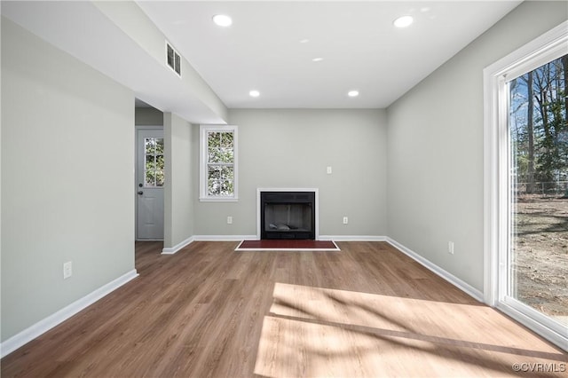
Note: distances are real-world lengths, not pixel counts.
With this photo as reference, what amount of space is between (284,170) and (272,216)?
91 cm

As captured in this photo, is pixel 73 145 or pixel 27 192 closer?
pixel 27 192

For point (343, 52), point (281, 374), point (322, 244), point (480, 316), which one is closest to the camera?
point (281, 374)

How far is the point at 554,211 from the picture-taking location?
1.88 meters

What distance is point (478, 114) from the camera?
96.0 inches

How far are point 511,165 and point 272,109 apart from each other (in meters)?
3.65

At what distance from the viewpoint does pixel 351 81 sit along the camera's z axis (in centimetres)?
353

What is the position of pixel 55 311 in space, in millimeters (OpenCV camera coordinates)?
(-1733, 925, 2012)

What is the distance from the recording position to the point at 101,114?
2512 mm

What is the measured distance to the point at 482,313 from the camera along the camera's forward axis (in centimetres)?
215

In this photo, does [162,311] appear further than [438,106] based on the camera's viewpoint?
No

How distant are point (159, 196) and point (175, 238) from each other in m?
1.18

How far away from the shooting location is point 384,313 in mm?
2160

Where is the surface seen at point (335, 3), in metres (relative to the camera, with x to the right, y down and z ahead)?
(0.38, -1.38, 1.97)

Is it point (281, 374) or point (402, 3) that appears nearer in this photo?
point (281, 374)

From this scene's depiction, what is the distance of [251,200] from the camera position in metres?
4.91

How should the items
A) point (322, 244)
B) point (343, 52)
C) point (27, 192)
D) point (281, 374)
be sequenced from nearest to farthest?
point (281, 374)
point (27, 192)
point (343, 52)
point (322, 244)

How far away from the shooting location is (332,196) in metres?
4.91

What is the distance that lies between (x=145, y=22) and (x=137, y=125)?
10.7 ft

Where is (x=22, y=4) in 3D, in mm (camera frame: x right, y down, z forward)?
(-1457, -1026, 1479)

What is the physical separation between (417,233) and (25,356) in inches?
158

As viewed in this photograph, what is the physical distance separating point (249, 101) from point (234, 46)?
1849 millimetres

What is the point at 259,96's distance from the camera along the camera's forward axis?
13.6 feet
